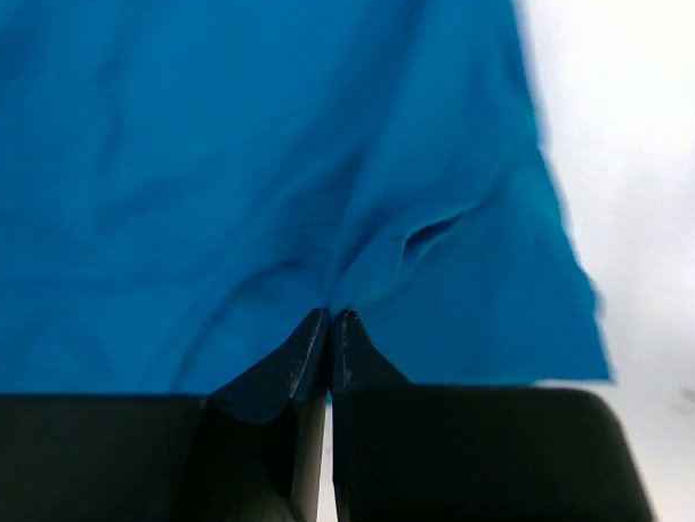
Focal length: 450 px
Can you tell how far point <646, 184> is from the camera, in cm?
24.7 cm
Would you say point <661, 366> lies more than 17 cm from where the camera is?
Yep
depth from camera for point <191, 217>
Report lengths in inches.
8.5 in
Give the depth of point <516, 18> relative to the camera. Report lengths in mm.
216 mm
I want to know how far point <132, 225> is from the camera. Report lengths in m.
0.216 m
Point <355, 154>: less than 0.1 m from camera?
Nope
